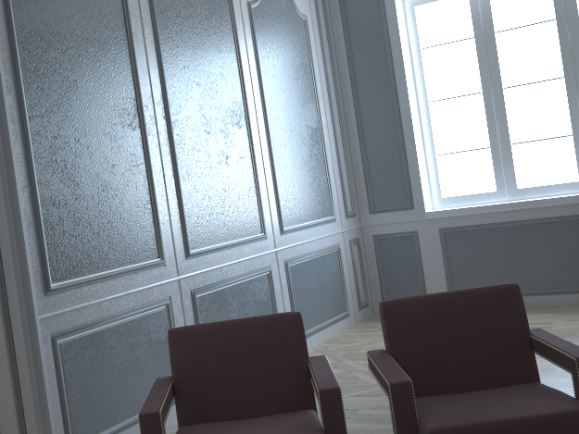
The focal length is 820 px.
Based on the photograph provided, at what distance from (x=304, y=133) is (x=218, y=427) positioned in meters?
3.19

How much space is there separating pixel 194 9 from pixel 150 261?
4.81 feet

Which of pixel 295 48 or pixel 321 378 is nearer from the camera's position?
pixel 321 378

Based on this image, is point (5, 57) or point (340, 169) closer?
point (5, 57)

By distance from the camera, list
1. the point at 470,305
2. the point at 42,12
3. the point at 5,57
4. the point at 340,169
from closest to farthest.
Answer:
the point at 470,305 → the point at 5,57 → the point at 42,12 → the point at 340,169

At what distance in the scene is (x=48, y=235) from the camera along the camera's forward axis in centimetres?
326

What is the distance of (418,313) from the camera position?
105 inches

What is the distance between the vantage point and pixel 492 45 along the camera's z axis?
5736mm

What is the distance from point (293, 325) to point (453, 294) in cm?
52

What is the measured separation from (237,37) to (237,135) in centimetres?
59

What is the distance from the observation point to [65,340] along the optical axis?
10.8ft

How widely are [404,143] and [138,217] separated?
265cm

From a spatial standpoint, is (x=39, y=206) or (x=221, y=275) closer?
(x=39, y=206)

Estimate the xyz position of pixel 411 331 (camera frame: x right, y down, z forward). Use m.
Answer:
(0.39, 0.36, 2.66)

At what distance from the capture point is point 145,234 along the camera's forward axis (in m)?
3.83

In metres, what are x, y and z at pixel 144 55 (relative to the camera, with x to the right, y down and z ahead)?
(-0.71, -0.79, 3.96)

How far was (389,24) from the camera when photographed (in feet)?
19.3

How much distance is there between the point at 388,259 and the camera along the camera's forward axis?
238 inches

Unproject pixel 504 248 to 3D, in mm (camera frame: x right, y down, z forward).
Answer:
(1436, 209, 5677)

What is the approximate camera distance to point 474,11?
5.76m

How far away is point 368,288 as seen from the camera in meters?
6.12

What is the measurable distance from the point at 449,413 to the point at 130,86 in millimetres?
2258

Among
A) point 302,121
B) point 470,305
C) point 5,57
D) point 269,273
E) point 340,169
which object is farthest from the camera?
point 340,169
